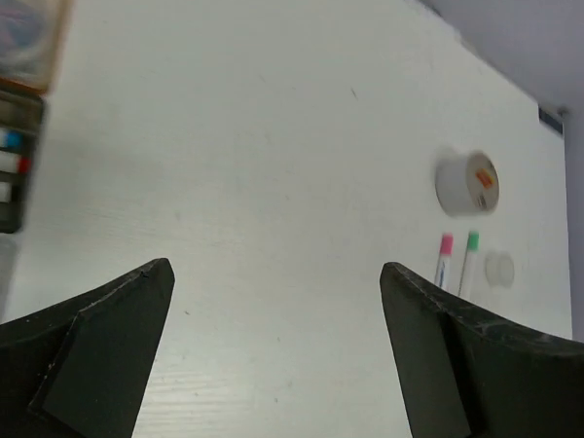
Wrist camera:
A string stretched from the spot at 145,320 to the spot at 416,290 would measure 3 inches.
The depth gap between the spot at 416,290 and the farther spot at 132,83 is 8 inches.
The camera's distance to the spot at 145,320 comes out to 5 inches.
